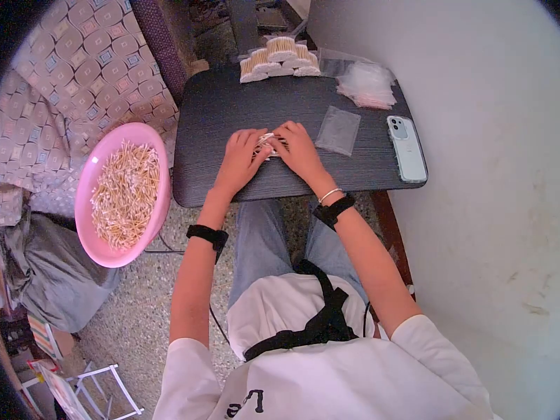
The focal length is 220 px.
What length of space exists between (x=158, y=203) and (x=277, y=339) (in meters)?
0.346

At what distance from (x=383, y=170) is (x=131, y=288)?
1.168 meters

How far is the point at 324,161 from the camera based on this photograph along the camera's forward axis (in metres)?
0.418

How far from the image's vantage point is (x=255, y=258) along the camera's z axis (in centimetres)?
52.4

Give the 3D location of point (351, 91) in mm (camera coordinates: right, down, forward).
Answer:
(166, -292, 442)

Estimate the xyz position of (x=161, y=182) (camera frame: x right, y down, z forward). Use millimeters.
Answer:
(-239, -58, 382)

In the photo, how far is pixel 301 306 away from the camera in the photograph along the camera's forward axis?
0.382m

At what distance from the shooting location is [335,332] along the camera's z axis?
1.080ft

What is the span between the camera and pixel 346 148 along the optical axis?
421 millimetres

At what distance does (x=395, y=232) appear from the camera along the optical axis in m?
0.780

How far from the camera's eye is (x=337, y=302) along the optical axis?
0.388 meters

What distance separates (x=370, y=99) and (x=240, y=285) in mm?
550

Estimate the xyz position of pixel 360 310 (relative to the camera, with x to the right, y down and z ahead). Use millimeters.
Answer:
(169, 212, 398)

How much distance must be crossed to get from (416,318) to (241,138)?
0.420 meters

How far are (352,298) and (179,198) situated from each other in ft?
1.483

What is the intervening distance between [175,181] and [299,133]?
31.6 centimetres

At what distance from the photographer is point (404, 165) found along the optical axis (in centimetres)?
40.9

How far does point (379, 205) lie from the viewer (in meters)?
0.838
